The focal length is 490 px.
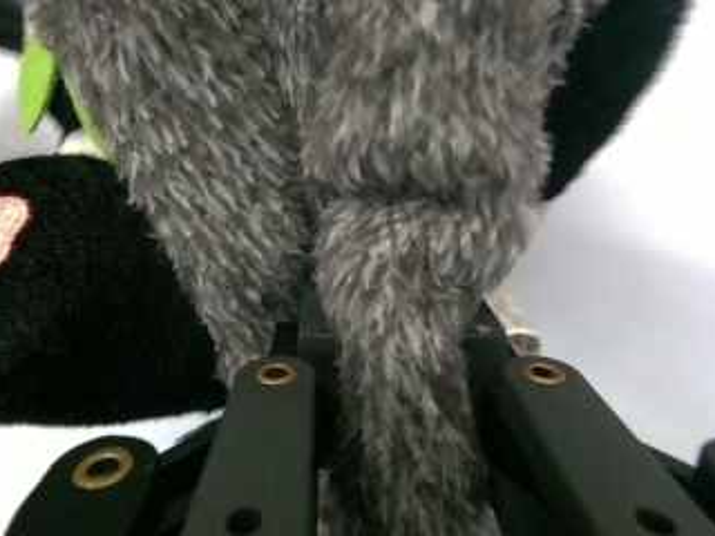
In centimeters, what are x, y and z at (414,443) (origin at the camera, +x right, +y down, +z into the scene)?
(0.9, 2.6, 7.3)

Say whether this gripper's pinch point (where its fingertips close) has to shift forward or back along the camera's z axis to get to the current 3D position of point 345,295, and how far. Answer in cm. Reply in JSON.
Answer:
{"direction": "back", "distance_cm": 3.4}

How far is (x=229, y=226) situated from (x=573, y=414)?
0.067 metres

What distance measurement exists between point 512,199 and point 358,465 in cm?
4.8

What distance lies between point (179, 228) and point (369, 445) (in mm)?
55

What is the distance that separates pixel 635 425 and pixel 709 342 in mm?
33

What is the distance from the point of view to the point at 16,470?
0.721 ft

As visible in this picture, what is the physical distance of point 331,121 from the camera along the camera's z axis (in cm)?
8.0

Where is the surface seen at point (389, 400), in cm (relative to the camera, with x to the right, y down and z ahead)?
(0.5, 2.0, 7.4)

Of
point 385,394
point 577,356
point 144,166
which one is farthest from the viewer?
point 577,356

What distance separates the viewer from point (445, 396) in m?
0.074

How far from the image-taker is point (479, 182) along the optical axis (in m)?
0.075

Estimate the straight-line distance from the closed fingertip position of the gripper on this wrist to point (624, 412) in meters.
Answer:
0.091

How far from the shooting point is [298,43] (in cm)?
8.4

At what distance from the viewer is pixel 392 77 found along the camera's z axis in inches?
2.87

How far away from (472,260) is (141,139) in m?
0.066

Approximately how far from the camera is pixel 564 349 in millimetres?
159

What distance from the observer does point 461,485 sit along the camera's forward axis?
0.244 feet

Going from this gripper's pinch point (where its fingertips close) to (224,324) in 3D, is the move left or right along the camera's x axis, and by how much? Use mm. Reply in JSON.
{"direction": "left", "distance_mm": 35}

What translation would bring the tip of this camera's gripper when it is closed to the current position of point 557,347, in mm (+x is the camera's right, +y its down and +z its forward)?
(60, 19, 47)

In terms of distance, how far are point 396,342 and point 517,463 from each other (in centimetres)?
2.4

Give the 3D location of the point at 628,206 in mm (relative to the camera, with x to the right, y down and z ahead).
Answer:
(92, -21, 167)

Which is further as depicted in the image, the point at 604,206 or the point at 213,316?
the point at 604,206

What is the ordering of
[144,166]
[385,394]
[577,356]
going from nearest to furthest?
[385,394]
[144,166]
[577,356]

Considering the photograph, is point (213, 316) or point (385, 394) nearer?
point (385, 394)

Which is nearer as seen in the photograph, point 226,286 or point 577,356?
point 226,286

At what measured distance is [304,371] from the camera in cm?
7.4
